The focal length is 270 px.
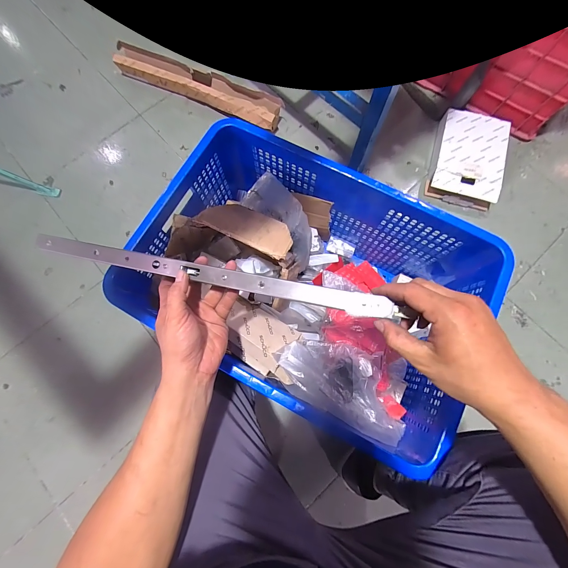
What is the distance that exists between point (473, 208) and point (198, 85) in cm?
95.5

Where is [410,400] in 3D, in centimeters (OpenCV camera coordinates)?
(24.4, 22.5, 51.9)

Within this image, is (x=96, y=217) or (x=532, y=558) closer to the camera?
(x=532, y=558)

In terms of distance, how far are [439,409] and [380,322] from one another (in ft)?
0.828

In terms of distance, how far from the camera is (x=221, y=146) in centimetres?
56.0

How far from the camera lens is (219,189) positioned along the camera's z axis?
643 millimetres

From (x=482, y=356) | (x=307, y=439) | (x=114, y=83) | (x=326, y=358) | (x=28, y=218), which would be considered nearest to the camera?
(x=482, y=356)

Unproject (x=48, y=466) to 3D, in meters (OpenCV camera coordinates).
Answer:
(-0.601, 0.465, 0.689)

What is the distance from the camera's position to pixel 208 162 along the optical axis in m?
0.550

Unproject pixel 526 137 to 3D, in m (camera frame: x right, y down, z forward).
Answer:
(0.795, -0.481, 0.888)

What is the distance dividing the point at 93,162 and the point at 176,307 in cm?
84.1

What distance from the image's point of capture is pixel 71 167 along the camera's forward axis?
0.864 metres

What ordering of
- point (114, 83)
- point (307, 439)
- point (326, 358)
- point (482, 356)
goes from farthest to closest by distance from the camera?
point (114, 83), point (307, 439), point (326, 358), point (482, 356)

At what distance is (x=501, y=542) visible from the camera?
0.257 meters

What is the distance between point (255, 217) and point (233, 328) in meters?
0.221

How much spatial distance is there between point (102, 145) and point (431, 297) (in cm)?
106.9

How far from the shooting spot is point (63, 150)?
2.843 ft

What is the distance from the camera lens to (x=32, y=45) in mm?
962

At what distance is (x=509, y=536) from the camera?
25.4 cm

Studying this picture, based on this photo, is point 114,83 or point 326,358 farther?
point 114,83

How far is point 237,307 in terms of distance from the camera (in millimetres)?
507

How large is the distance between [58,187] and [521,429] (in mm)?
1167

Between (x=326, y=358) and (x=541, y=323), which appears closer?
(x=326, y=358)
